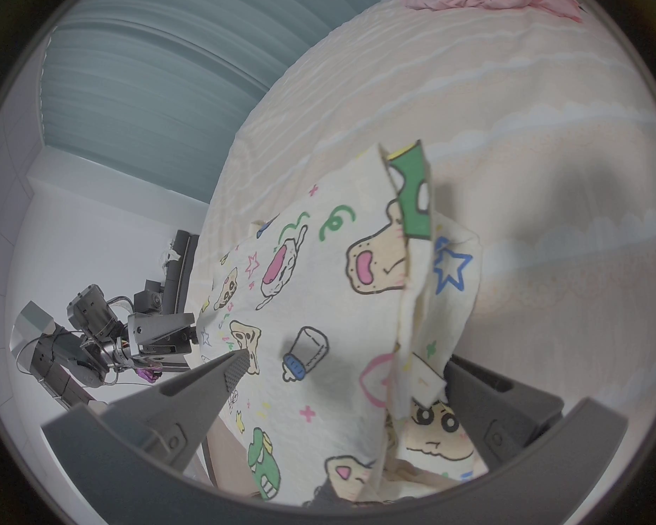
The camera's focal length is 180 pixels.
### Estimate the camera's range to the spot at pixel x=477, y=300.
69 millimetres

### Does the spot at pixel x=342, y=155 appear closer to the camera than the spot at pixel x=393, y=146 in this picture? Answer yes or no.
no

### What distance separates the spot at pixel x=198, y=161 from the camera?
1416 millimetres

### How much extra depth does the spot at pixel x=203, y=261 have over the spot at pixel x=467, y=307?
456 millimetres

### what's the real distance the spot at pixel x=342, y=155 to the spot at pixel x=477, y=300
165 millimetres

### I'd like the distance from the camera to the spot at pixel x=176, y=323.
146 millimetres

